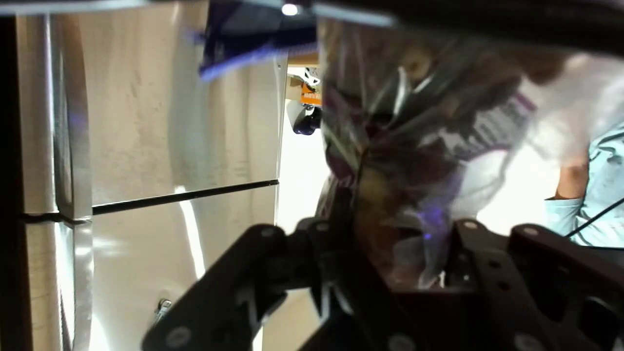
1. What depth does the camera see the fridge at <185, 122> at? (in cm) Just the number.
95.5
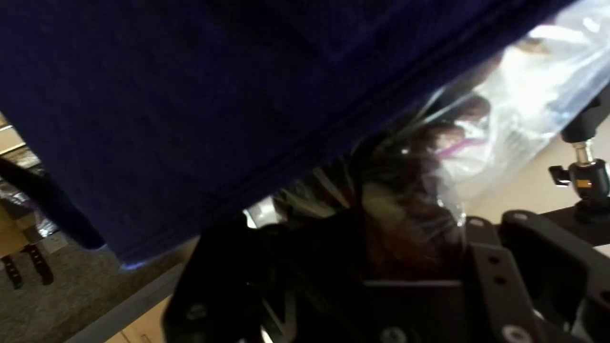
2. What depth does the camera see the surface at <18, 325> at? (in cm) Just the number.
129.8
